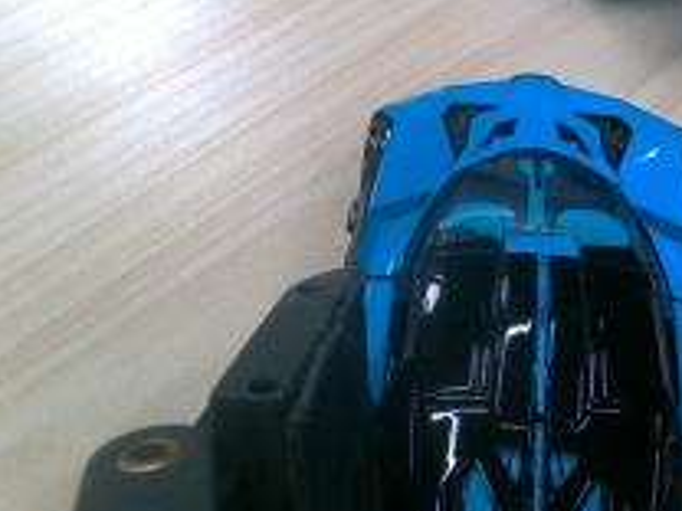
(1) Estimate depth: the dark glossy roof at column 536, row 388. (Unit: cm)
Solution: 8.2 centimetres
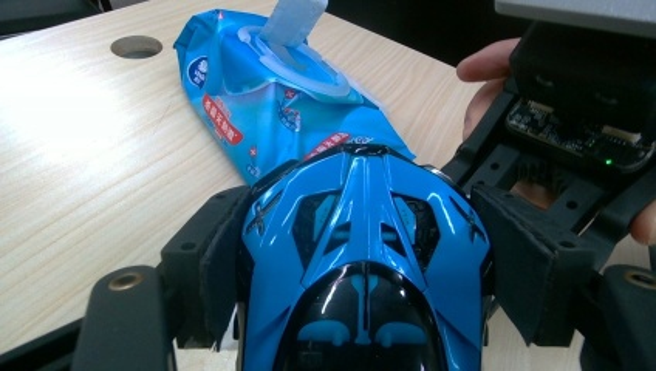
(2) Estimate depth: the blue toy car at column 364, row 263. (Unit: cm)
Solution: 7.3 centimetres
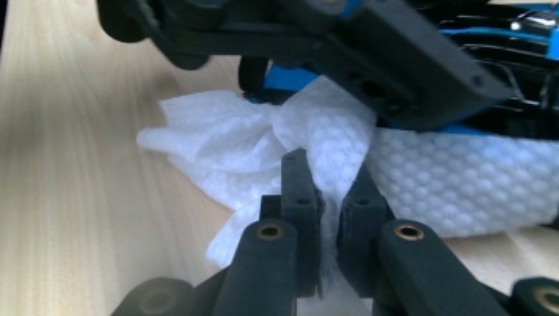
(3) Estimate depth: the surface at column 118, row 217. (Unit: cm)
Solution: 13.7 centimetres
